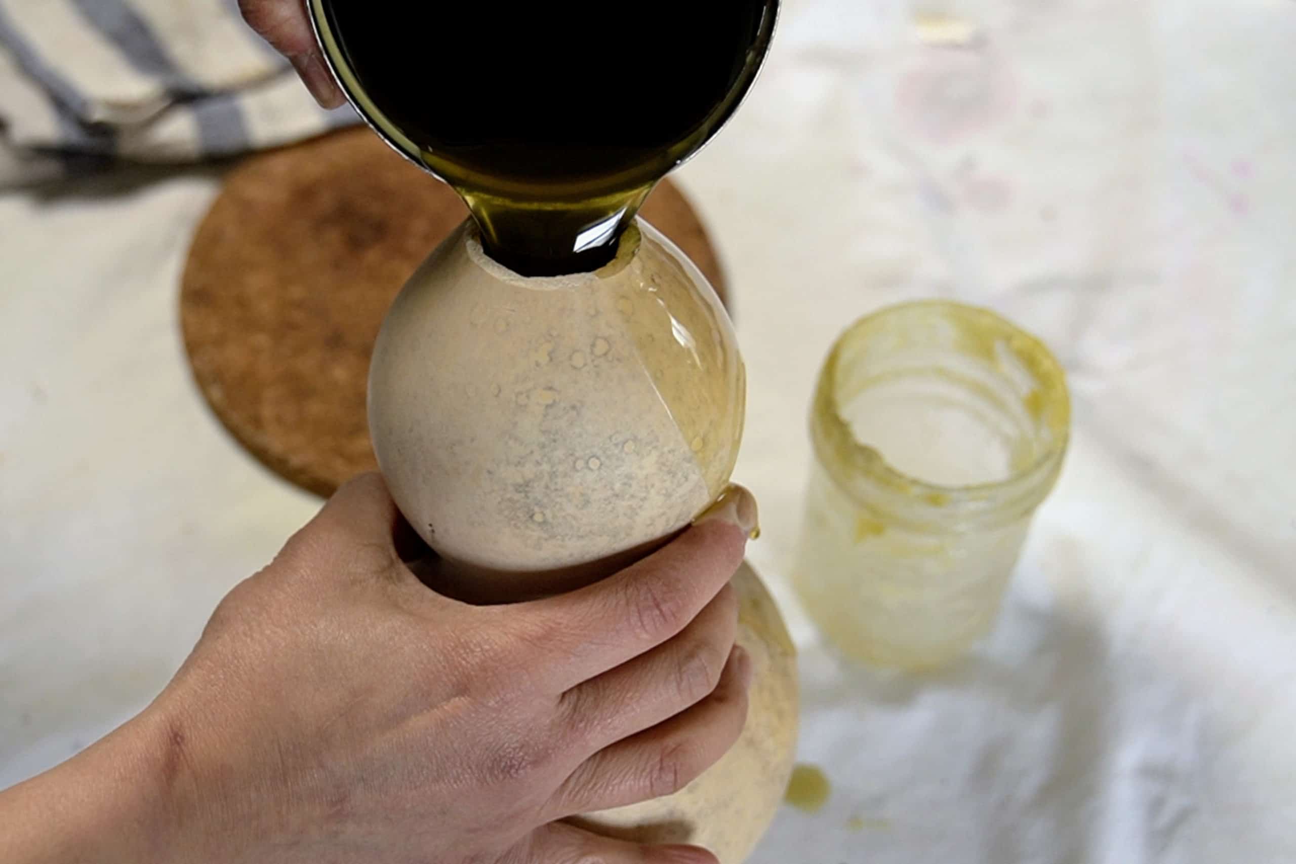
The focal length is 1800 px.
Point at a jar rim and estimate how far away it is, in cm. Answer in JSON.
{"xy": [926, 492], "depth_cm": 52.8}
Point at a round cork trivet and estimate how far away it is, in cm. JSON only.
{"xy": [324, 292], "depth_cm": 65.4}
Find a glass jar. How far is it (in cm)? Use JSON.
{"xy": [926, 477], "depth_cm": 59.6}
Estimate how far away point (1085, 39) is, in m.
0.762
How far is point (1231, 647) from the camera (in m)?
0.584
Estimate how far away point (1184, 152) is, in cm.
72.4
